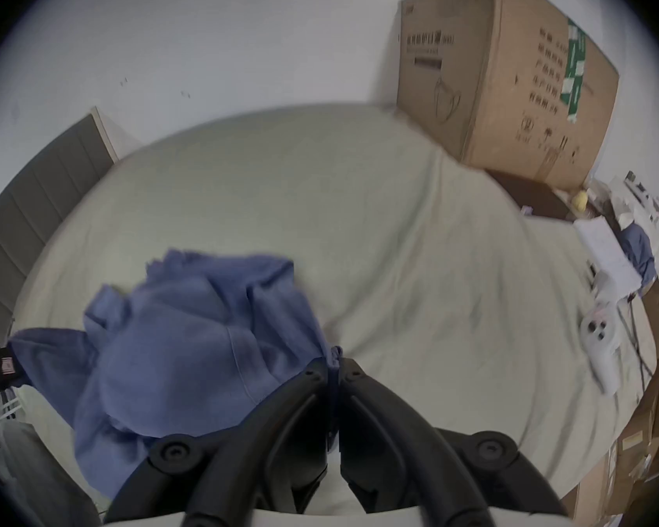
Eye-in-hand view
The range from the camera to the spot at [153, 362] is 0.15m.
The spot at [501, 298] has a depth from the camera of 0.21m.
The spot at [514, 359] appears at a camera distance of 0.16m.
Out of the spot at [410, 277] and the spot at [215, 178], closest to the camera is the spot at [410, 277].
Looking through the camera, the spot at [195, 345] is about 0.17m away.
The 3D distance between the spot at [501, 298] and the spot at [410, 277] comes to 0.12m.
The depth of the spot at [405, 88] is 0.65m.
